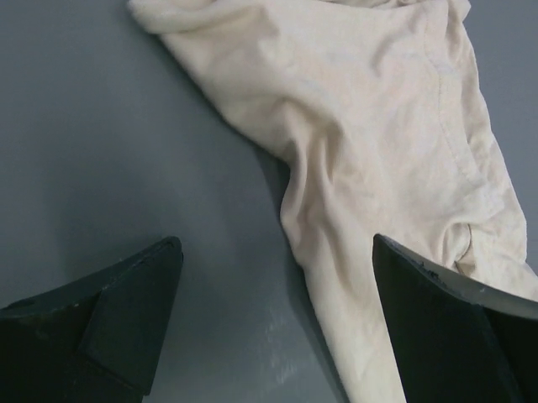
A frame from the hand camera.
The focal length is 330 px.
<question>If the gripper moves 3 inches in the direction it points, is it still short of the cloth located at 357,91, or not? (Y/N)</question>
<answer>Y.</answer>
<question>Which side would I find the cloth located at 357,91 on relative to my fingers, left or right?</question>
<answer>I'd say right.</answer>
